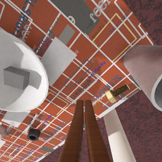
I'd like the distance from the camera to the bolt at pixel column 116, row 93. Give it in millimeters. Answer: 184 mm.
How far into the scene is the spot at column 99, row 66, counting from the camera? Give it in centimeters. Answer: 17.7 cm.
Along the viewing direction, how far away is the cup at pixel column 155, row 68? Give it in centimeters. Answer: 8.5 cm.
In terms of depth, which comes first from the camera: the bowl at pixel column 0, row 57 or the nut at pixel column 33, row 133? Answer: The bowl.
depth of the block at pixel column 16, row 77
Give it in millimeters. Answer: 167 mm.
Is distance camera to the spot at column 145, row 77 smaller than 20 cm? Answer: Yes.
